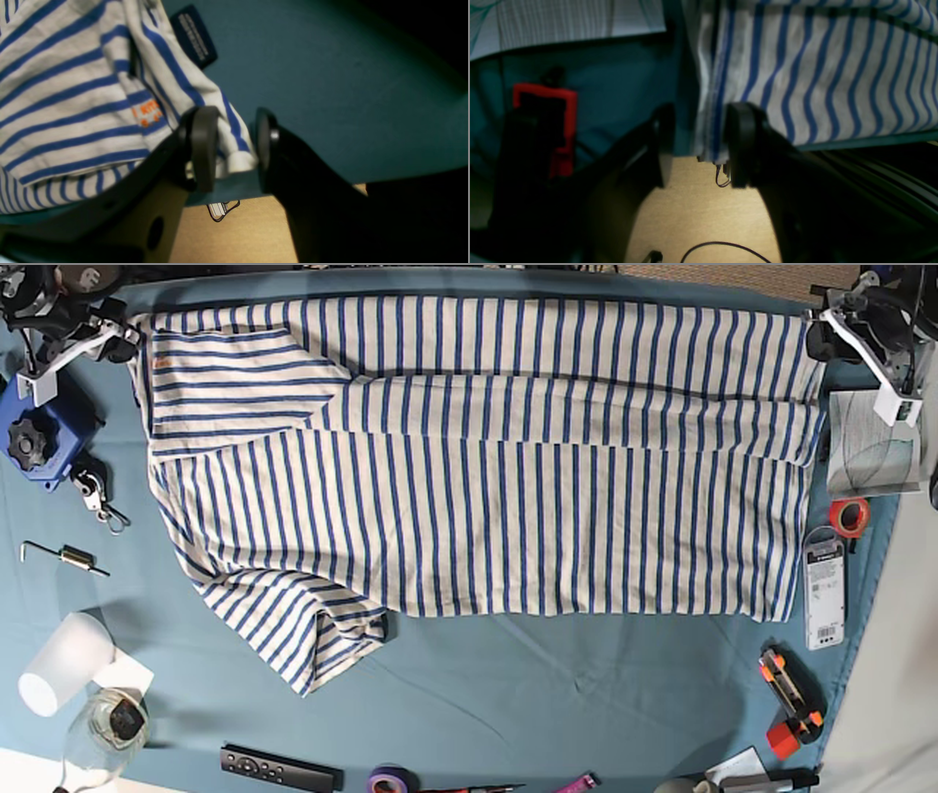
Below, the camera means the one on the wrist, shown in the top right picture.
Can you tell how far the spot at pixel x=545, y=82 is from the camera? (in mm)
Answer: Around 119 millimeters.
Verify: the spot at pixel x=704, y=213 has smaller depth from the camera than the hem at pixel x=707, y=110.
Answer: No
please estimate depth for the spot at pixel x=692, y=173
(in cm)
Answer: It's 108.4 centimeters away.
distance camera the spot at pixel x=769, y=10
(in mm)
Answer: 109 millimeters or so.
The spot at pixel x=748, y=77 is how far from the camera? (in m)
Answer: Approximately 0.113 meters.
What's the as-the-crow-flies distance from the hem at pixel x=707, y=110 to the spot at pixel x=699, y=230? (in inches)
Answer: My estimate is 49.7 inches.
